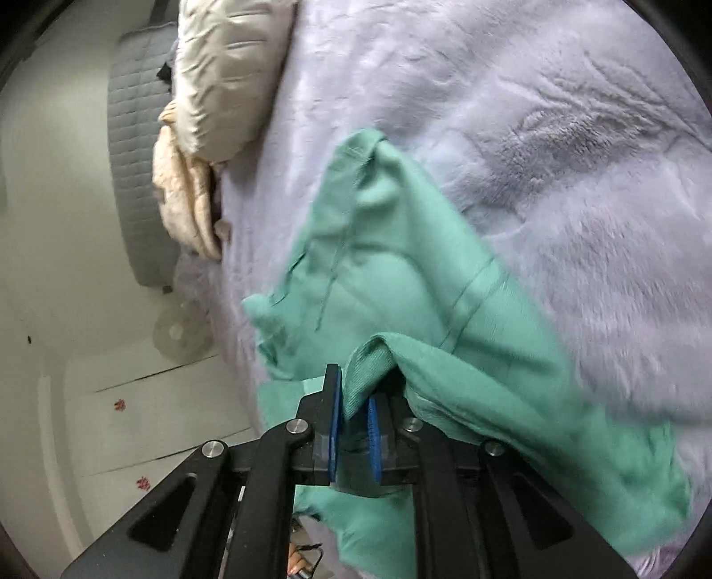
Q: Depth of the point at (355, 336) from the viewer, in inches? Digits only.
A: 6.3
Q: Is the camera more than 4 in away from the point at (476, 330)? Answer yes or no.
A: No.
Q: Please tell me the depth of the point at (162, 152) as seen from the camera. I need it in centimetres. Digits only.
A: 46.3
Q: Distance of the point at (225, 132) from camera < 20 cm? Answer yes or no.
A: No.
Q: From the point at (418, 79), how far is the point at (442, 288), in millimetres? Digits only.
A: 93
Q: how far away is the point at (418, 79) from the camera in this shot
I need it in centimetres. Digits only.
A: 8.8
